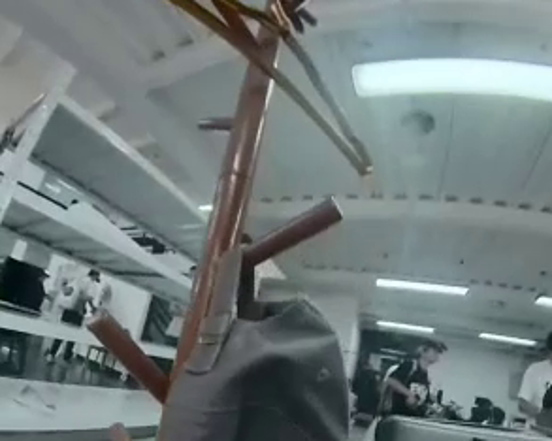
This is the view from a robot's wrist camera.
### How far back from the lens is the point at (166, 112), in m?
~2.294 meters

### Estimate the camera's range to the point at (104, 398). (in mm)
~1358 millimeters

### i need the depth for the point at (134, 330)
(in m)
~3.698 meters

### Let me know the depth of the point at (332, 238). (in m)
~3.815 meters

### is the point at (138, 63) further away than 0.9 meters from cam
yes

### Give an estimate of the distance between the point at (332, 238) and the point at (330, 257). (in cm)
~61.6 centimeters

